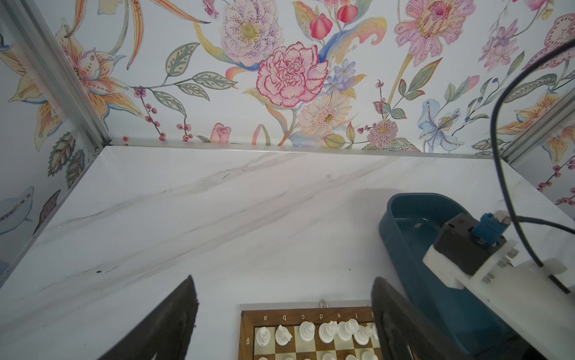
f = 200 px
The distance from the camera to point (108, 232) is thirty-three centimetres.
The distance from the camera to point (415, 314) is seven centimetres.
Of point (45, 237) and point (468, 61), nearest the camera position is point (45, 237).
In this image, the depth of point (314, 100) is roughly forty-nine centimetres.
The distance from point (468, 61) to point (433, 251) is fifty-three centimetres.
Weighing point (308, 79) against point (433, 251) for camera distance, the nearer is point (433, 251).
